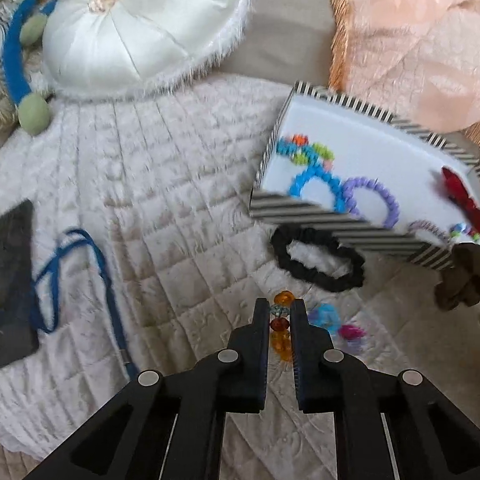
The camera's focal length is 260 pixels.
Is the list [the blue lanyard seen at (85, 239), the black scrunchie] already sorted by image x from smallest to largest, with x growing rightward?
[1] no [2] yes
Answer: 2
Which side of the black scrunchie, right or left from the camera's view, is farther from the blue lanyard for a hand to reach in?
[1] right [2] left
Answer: 1
